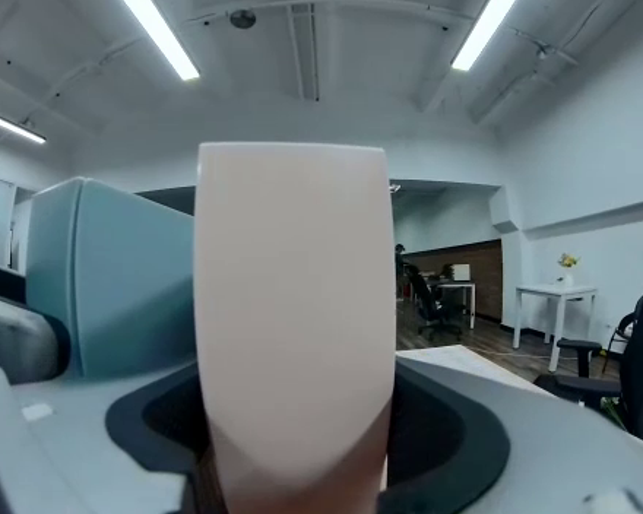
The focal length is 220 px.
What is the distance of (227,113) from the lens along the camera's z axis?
2.65 meters

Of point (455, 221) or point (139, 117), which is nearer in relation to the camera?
point (139, 117)

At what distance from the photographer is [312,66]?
6.864ft

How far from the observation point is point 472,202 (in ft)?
11.66

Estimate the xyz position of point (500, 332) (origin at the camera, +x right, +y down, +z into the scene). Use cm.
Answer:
(263.5, 111.4, 272.0)

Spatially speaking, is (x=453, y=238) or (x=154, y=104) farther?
(x=453, y=238)

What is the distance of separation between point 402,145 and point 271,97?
1960 millimetres

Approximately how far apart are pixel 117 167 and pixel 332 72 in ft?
12.16

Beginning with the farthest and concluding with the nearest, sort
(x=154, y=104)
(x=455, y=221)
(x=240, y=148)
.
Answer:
(x=455, y=221) > (x=154, y=104) > (x=240, y=148)

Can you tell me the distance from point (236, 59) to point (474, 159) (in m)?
3.42

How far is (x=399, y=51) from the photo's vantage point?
73.83 inches

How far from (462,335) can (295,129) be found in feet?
12.04

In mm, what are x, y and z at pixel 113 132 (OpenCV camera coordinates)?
(-3743, -2262, 2650)

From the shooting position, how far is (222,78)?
2.30 m

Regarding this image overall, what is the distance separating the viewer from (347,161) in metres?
0.08

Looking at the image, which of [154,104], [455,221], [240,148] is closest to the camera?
[240,148]

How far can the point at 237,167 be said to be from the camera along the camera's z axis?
0.07 m

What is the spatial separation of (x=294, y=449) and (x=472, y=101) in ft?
12.76

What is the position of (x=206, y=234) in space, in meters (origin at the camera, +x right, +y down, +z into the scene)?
(-0.043, -0.008, 0.076)

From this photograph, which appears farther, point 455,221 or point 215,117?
point 455,221

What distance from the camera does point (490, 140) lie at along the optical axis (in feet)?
8.61

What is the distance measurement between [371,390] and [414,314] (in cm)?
469.3

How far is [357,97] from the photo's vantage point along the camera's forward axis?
2.66 meters
